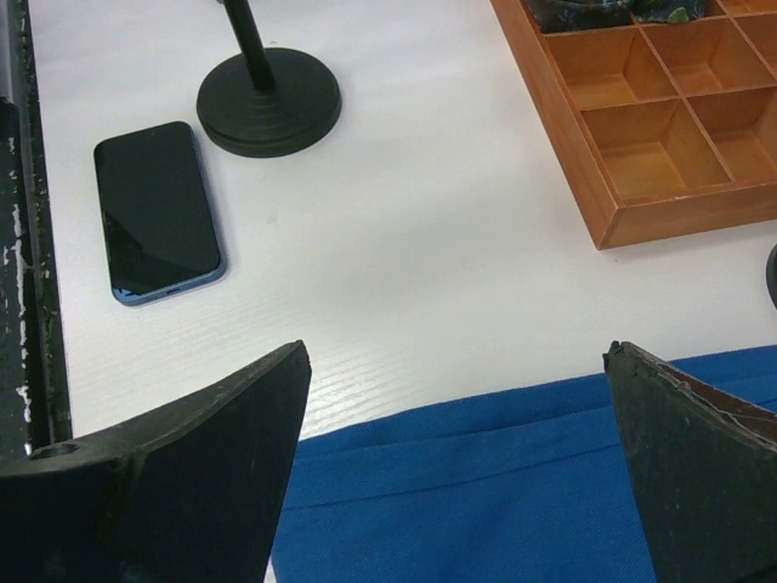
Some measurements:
With respect to the gripper tips, the lateral displacement of the wooden tray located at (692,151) is 0.17 m right.
With respect to the gripper tips, the lateral displacement of the phone stand located at (267,94) is 0.15 m left.
With respect to the gripper tips, the lateral displacement of the grey-edged phone is 0.20 m left.
The forward distance from the fingertips along the gripper's pointing direction to the grey-edged phone is 0.16 m.
The distance between the lens and the wooden tray is 0.39 m.
